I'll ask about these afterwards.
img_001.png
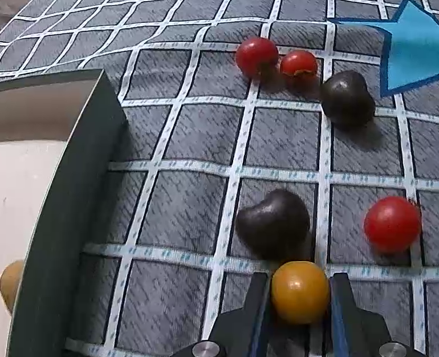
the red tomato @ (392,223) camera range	114 mm
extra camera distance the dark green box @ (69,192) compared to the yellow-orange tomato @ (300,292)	32 mm
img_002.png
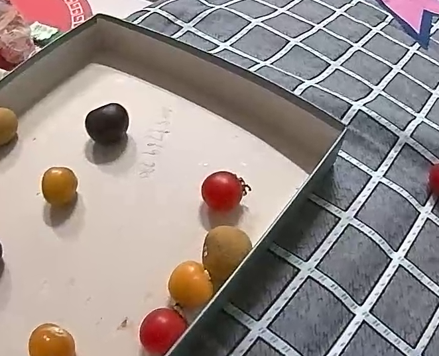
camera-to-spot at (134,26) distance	283 mm
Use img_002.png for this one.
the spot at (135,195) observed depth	233 mm
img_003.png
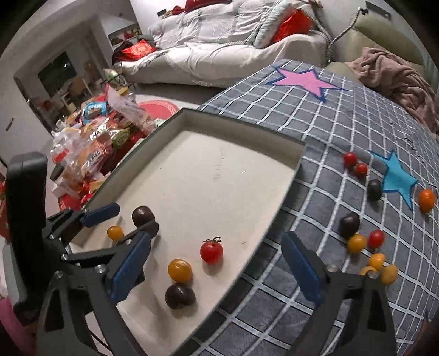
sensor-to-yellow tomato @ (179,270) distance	139 mm
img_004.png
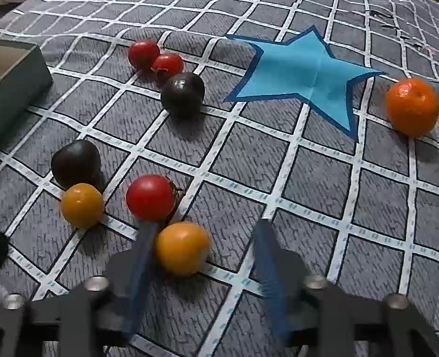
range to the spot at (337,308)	67 mm
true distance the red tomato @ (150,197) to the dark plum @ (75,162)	43 mm
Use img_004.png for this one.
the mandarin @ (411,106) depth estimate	144 mm
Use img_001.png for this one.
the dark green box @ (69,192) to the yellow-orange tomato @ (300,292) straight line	98 mm
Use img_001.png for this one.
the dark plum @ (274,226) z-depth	120 mm
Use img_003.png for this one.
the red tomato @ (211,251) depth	144 mm
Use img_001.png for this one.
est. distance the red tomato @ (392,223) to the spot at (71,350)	136 mm
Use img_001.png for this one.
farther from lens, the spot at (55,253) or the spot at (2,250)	the spot at (2,250)
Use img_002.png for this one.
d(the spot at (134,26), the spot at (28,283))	193 mm
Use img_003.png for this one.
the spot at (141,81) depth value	1775 mm
